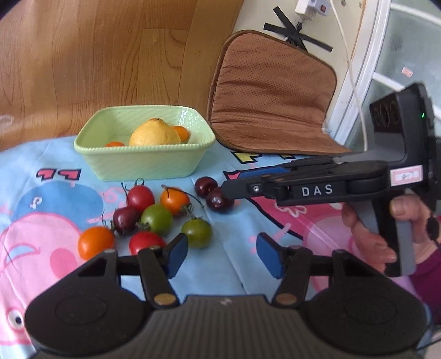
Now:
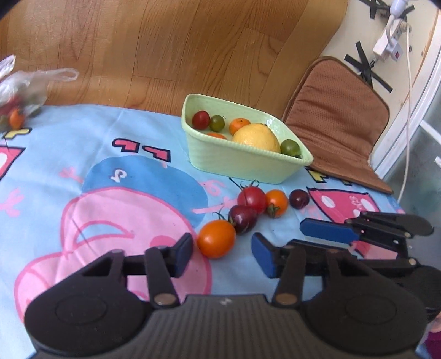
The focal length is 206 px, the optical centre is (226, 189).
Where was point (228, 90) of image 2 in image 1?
[145, 94]
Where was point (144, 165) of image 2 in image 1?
[56, 188]
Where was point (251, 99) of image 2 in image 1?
[171, 95]
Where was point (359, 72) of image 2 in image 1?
[285, 38]
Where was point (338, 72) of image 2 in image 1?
[258, 43]
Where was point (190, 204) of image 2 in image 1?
[86, 215]
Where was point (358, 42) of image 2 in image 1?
[276, 7]
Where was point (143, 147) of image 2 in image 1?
[59, 172]
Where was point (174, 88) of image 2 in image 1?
[94, 106]
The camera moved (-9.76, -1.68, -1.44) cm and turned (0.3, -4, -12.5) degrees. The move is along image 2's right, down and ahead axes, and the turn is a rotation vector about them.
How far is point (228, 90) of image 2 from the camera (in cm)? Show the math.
Same point in image 1: (145, 94)
Lens distortion: too large to triangulate
Depth by eye: about 38.6 cm
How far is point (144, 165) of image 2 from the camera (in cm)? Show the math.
Same point in image 1: (56, 188)
Lens distortion: too large to triangulate
Depth by eye: about 21.7 cm
